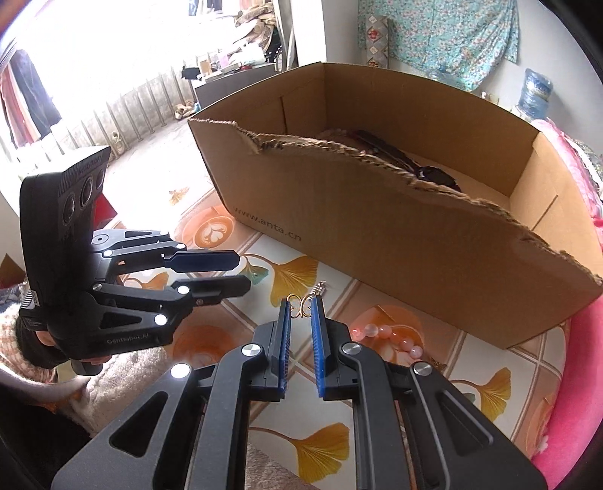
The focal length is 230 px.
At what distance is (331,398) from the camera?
2.75 inches

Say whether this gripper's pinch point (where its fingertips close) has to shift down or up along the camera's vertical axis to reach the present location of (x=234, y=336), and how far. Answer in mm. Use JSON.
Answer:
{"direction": "down", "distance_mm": 33}

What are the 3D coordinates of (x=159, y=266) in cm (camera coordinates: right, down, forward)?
(-11.2, 1.3, 16.0)

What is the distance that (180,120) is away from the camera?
183.7 centimetres

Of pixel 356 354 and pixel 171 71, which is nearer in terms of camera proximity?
pixel 356 354

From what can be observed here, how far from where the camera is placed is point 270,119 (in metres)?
0.23

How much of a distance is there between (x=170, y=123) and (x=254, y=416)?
2.58 metres

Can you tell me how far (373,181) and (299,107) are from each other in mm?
225

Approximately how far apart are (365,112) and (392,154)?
77mm

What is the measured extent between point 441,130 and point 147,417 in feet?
1.16

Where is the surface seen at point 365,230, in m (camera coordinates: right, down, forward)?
(0.036, -0.010, 0.122)

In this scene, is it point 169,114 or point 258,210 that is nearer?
point 258,210

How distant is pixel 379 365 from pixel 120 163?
7.923ft

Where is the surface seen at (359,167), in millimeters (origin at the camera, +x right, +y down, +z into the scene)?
(24, -33, 88)

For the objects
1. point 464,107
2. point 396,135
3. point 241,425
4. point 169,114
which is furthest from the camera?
point 169,114

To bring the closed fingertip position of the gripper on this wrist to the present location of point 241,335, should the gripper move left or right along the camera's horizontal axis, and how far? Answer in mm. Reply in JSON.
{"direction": "left", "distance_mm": 47}

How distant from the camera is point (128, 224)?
0.28 m

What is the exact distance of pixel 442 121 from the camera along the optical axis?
21.3cm

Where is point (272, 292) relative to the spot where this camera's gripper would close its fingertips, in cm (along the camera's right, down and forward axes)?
(-2.3, -0.1, 5.8)

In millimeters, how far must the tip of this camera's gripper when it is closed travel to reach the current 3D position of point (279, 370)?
54

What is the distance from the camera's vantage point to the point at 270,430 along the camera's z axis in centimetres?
13.2

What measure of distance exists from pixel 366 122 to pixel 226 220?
0.752 feet

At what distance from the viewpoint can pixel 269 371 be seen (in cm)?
7.6

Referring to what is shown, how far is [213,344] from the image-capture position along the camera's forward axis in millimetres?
169

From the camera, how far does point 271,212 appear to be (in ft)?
0.58

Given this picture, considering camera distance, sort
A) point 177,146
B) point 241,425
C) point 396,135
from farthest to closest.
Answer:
1. point 177,146
2. point 396,135
3. point 241,425
